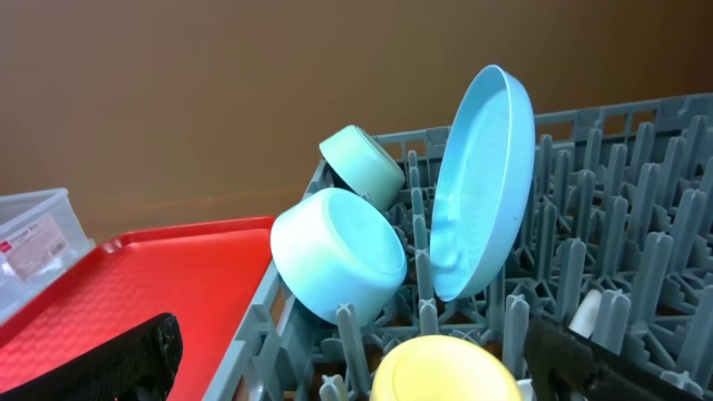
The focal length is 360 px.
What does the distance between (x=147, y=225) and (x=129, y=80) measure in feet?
0.798

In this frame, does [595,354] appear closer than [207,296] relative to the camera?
Yes

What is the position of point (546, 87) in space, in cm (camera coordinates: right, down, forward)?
(28.6, -16.6, 52.9)

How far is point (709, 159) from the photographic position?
38.2 cm

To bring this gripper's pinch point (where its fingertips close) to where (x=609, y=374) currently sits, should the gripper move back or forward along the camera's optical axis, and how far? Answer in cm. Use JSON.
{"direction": "back", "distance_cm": 2.9}

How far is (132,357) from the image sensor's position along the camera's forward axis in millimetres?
74

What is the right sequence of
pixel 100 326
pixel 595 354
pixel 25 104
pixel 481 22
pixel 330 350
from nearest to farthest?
pixel 595 354, pixel 330 350, pixel 100 326, pixel 481 22, pixel 25 104

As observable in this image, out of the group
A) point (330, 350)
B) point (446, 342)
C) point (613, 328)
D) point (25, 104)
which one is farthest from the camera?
point (25, 104)

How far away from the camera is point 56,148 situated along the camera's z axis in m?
0.675

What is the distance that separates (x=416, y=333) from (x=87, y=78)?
2.176 ft

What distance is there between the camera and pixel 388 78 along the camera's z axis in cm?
54.8

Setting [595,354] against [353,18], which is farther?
[353,18]

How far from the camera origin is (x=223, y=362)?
0.197 meters

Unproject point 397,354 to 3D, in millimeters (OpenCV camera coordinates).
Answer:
(19, 65, 151)

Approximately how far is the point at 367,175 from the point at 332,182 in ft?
0.164

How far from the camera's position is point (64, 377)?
61 mm

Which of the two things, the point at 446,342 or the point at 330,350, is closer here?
the point at 446,342

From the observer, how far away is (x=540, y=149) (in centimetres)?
44.7

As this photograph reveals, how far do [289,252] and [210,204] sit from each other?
1.448ft

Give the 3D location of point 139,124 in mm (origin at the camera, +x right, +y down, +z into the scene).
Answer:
(-375, -133, 630)

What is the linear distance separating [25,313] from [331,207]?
0.420m

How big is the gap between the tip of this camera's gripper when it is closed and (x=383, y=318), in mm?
236

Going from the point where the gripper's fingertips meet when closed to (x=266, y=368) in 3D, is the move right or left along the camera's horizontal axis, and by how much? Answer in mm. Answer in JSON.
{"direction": "left", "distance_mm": 55}

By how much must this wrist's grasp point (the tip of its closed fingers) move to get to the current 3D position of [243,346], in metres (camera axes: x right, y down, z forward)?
(-0.062, 0.049, 0.110)

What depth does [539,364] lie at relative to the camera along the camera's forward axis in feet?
0.290

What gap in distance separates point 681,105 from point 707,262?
0.241m

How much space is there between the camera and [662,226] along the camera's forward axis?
0.360m
